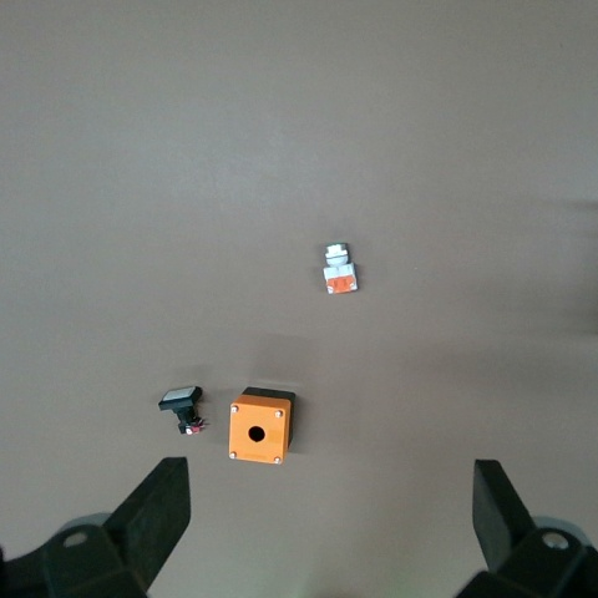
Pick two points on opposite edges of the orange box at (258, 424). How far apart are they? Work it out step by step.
Actual span ~ 8.0 cm
Opposite edges: (230, 422), (292, 428)
Span in the image = sqrt((292 - 230)**2 + (428 - 422)**2) = 62 px
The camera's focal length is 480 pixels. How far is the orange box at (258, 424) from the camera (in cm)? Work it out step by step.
Depth = focal length * actual span / span in the image = 480 * 8.0 / 62 = 61.9 cm
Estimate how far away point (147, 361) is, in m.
0.682
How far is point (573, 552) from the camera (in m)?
0.100
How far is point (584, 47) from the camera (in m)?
0.574
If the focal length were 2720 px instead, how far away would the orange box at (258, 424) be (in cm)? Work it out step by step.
Depth = focal length * actual span / span in the image = 2720 * 8.0 / 62 = 351.0 cm
